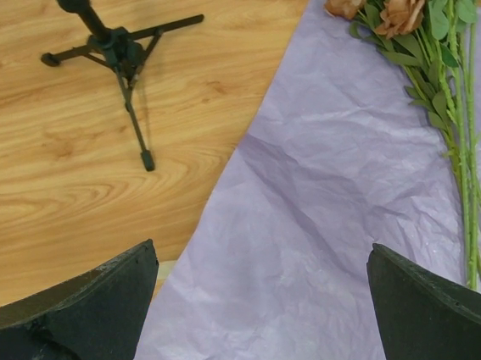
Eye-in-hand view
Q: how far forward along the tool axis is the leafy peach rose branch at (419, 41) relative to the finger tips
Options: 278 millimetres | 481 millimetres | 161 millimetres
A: 278 millimetres
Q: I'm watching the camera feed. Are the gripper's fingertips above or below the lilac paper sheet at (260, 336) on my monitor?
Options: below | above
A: above
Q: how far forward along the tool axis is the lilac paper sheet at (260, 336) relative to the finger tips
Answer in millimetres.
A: 24 millimetres
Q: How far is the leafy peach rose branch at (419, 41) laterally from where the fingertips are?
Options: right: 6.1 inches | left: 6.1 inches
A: right: 6.1 inches
